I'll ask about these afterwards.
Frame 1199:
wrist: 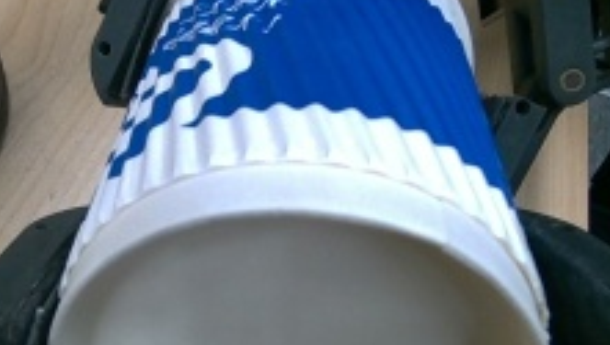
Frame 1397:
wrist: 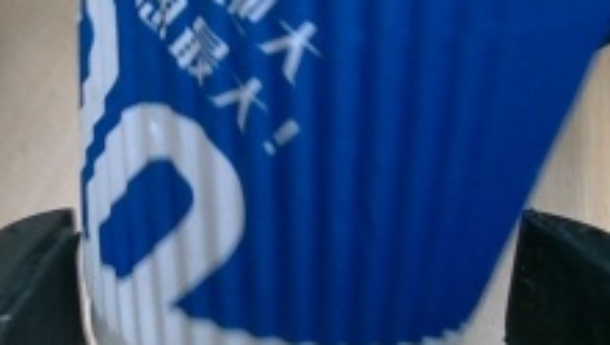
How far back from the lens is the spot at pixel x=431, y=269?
80 mm.
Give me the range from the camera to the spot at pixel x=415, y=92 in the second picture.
70 mm.
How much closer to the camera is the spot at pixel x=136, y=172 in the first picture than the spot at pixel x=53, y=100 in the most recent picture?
121 mm.
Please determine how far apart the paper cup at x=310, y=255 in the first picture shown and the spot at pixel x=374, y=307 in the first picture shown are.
10 mm.
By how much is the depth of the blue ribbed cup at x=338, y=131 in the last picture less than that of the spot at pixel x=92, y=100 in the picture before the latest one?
152 mm.
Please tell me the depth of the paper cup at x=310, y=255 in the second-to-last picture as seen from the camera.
61 mm.
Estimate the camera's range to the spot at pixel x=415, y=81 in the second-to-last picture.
77 mm.
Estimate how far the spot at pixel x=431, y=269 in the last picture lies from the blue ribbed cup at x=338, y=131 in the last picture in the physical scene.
23 mm.
